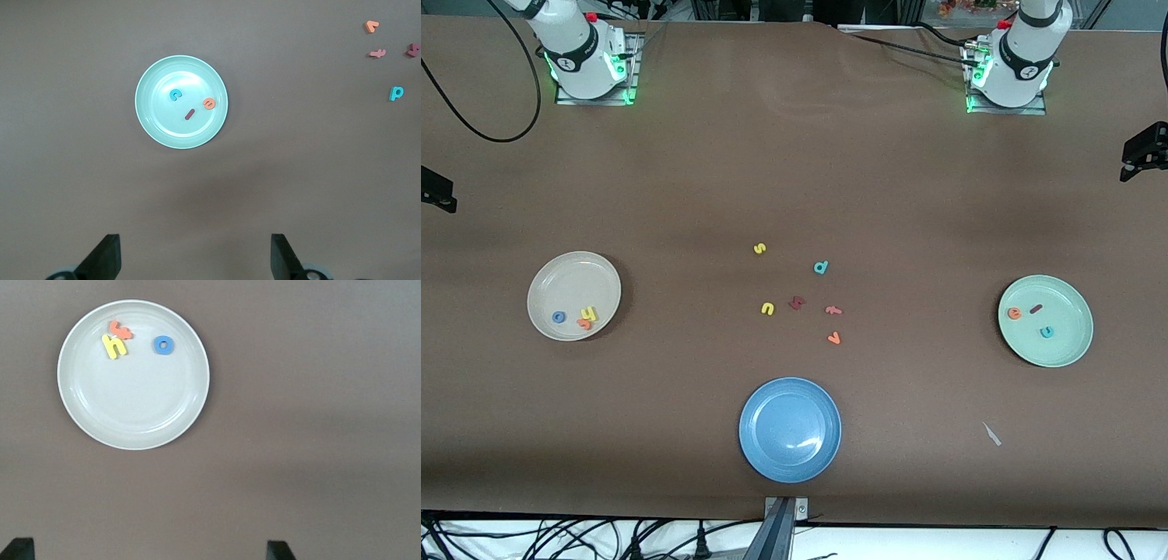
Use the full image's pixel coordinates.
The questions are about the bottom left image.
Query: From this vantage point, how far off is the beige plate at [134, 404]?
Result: 54.6cm
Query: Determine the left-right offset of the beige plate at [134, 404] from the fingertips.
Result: Left 4.8cm
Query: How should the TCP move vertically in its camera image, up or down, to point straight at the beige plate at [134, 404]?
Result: Up
